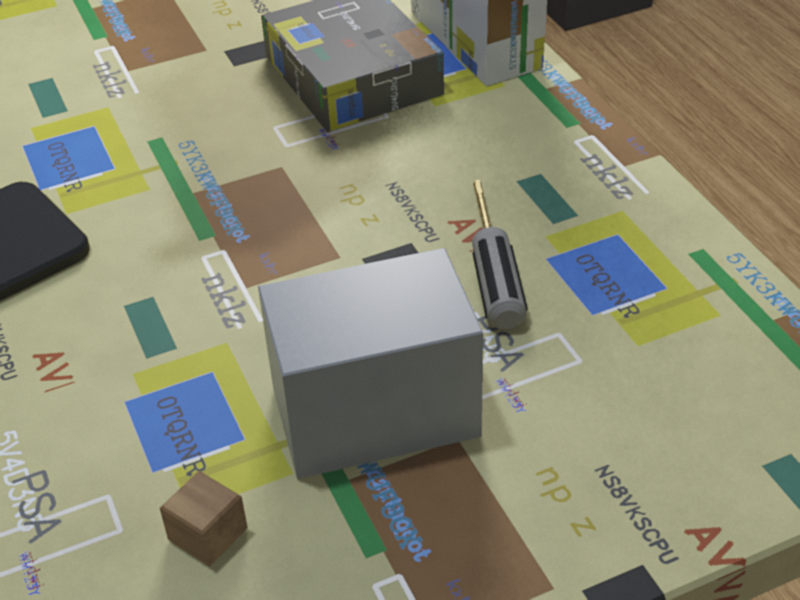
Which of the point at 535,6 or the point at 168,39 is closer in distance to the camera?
the point at 535,6

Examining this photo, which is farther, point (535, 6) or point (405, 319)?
point (535, 6)

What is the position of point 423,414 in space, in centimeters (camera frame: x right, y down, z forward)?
(0.9, 4.4, 48.2)

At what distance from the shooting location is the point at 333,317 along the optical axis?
0.468 m

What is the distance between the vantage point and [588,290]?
0.561 metres

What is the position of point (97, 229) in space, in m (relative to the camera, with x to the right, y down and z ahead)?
(-0.145, -0.034, 0.604)

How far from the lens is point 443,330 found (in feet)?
1.513

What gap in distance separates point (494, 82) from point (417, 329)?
258 mm

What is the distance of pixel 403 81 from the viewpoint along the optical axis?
657 millimetres

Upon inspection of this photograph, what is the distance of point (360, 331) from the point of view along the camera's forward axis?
1.516 feet

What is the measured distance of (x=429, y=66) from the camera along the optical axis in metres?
0.659

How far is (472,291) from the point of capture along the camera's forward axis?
0.563 metres

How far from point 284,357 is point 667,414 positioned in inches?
6.33

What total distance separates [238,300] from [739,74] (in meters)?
1.700

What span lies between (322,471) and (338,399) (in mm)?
40

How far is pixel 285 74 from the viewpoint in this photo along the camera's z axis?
686mm

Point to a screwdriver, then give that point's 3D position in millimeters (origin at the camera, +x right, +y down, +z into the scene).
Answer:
(497,271), at (42, -12, 546)

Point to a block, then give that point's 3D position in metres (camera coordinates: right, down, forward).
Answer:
[373, 361], at (-0.010, 0.022, 0.455)

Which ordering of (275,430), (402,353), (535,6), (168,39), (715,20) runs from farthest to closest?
(715,20)
(168,39)
(535,6)
(275,430)
(402,353)
